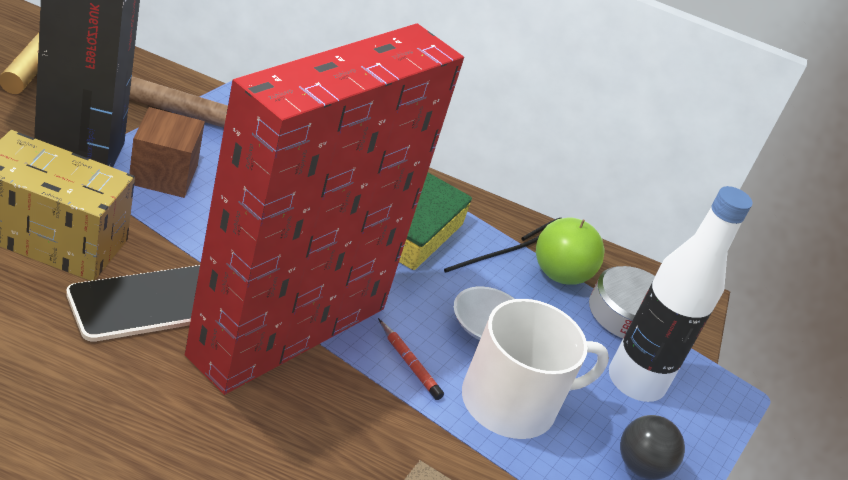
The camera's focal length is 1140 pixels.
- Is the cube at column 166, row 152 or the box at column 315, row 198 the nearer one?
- the box
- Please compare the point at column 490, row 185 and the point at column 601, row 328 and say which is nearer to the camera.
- the point at column 601, row 328
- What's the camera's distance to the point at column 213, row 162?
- 47.7 inches
